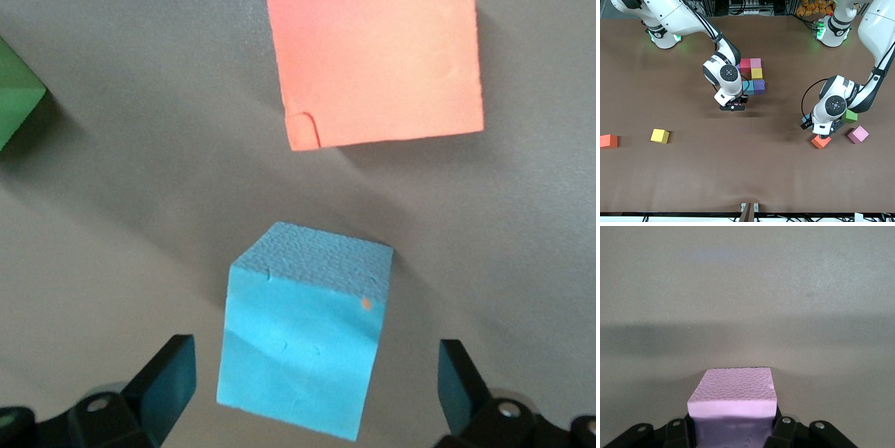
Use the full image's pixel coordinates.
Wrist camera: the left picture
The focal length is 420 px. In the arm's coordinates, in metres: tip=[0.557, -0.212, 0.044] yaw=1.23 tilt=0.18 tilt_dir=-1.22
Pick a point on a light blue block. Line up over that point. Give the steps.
Light blue block: pixel (302, 344)
Where the gripper would land: (317, 360)
Error right in the picture: about -0.003 m
Error up in the picture: about 0.013 m
Picture right, in the arm's axes = (cos(yaw), sin(yaw)) = (cos(1.23), sin(1.23)) = (0.334, 0.942)
Picture up, in the arm's axes = (-sin(yaw), cos(yaw)) = (-0.942, 0.334)
Move = error right * picture right + error up * picture up = -0.003 * (0.334, 0.942) + 0.013 * (-0.942, 0.334) = (-0.013, 0.002) m
New position = tip + move = (0.557, -0.212) + (-0.013, 0.002) = (0.544, -0.210) m
Length of the move = sqrt((-0.013)^2 + 0.002^2) = 0.013 m
Already lined up (within 0.02 m)? 0.013 < 0.02, so yes
